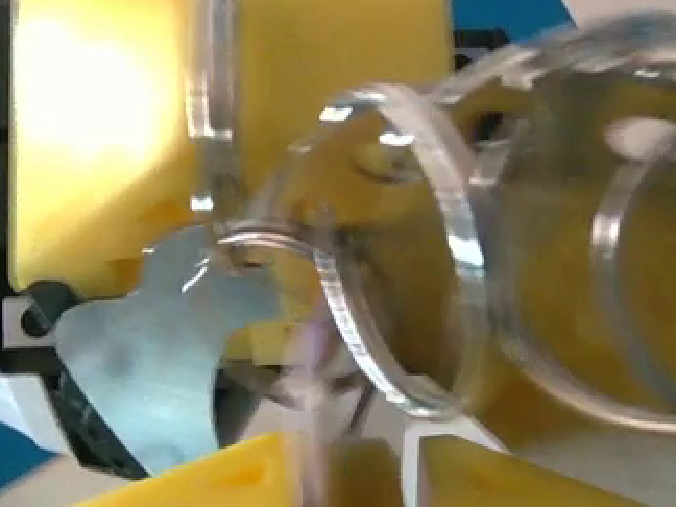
Estimate the distance between the camera and the point at x=3, y=493.
A. 879 mm
B. 447 mm
C. 1729 mm
A
Guess how far the point at x=314, y=209 is from the lens.
A. 74 mm
B. 154 mm
A
distance from camera to the point at x=65, y=153?
A. 55 mm
B. 78 mm
C. 110 mm
B
Of the point at x=122, y=353 and the point at x=57, y=145, is the latter farther from the camera?
A. Yes
B. No
B
What's the camera depth reading for the point at x=134, y=155?
A. 153 mm
B. 71 mm
C. 33 mm
B
What depth would a depth sensor at the camera report for the point at x=44, y=240?
A. 82 mm
B. 128 mm
A
